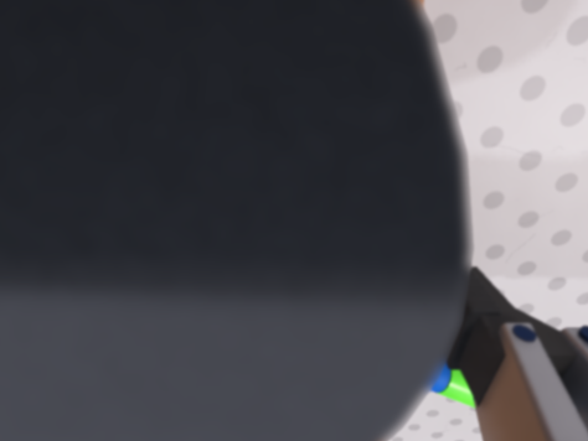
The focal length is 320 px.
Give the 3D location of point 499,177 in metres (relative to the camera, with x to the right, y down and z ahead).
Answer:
(0.063, -0.013, 0.096)

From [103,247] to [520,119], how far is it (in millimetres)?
108

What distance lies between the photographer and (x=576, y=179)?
0.310ft

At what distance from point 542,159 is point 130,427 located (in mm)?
116

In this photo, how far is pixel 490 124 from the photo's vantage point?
0.088 metres

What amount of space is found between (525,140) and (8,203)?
11.3cm

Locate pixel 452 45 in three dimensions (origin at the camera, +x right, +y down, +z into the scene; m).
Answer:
(0.040, -0.045, 0.079)

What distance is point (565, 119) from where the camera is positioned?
8.6cm

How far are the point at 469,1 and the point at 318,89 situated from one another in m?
0.094

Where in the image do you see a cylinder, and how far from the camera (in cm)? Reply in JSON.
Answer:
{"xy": [215, 217], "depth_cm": 0.8}

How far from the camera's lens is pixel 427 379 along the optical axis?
0.011 m

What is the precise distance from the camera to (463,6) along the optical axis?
75mm

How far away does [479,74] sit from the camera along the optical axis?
0.269 ft

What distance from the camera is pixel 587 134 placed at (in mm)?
88

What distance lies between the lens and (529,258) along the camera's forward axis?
0.110m
